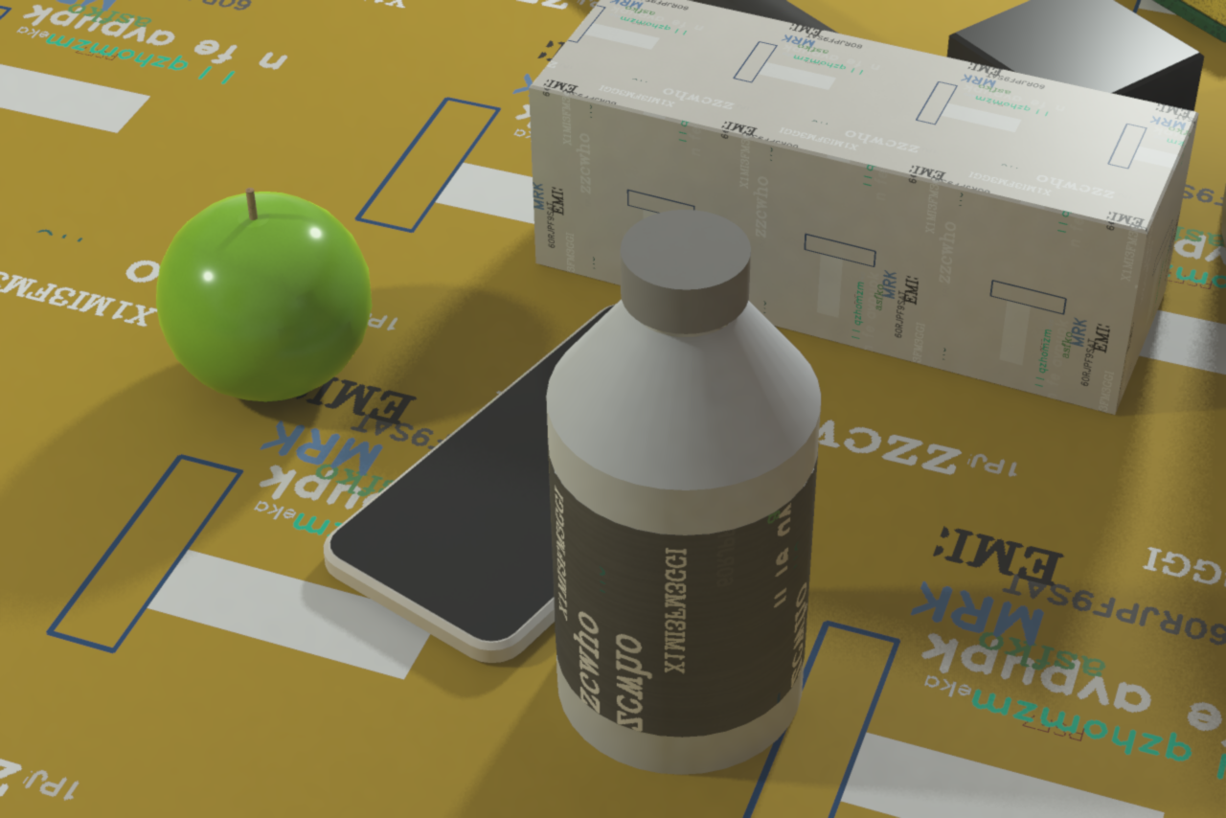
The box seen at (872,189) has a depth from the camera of 695 mm.
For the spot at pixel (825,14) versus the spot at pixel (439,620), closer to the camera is the spot at pixel (439,620).
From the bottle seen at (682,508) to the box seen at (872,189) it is 185 mm.
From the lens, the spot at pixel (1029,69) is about 750 mm away.
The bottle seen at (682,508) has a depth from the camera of 545 mm.
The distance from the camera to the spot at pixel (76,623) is 652 mm.
